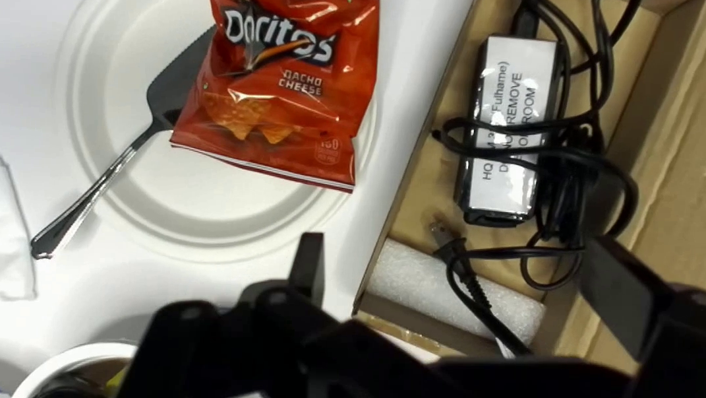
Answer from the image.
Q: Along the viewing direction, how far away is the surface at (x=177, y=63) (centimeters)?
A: 34.7
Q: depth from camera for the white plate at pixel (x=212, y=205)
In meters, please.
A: 0.351
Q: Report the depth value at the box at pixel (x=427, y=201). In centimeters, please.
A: 33.6
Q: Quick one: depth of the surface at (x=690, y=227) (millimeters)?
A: 270
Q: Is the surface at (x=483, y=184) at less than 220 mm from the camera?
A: no
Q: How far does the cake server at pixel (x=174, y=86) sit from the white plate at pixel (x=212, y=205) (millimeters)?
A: 89
